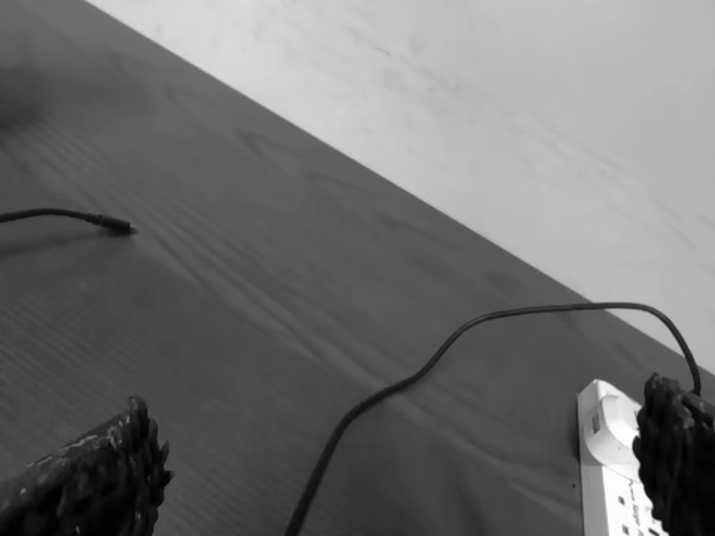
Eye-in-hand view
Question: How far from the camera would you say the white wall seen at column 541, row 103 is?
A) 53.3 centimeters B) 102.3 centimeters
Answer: A) 53.3 centimeters

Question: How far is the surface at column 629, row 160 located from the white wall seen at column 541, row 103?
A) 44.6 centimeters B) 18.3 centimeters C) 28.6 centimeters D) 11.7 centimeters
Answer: D) 11.7 centimeters

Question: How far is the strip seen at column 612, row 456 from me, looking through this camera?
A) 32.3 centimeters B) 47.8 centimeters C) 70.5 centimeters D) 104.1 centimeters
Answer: A) 32.3 centimeters

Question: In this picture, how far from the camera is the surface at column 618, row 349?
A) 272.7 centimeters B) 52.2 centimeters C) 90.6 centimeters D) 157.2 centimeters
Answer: B) 52.2 centimeters

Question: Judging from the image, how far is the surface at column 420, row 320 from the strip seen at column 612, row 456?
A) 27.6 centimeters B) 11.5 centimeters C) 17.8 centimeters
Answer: C) 17.8 centimeters

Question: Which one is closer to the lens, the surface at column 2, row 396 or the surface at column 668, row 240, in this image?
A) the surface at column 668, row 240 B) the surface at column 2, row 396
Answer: B) the surface at column 2, row 396

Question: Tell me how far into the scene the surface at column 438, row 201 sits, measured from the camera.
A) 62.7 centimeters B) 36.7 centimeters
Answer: A) 62.7 centimeters

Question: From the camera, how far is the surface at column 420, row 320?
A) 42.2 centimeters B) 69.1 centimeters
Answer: A) 42.2 centimeters

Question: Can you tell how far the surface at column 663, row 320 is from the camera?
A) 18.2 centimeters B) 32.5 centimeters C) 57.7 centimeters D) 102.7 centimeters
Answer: C) 57.7 centimeters

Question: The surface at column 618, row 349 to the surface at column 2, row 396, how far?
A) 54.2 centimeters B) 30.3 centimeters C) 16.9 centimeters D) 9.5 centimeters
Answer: A) 54.2 centimeters

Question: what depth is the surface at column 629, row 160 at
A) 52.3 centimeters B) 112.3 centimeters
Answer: A) 52.3 centimeters

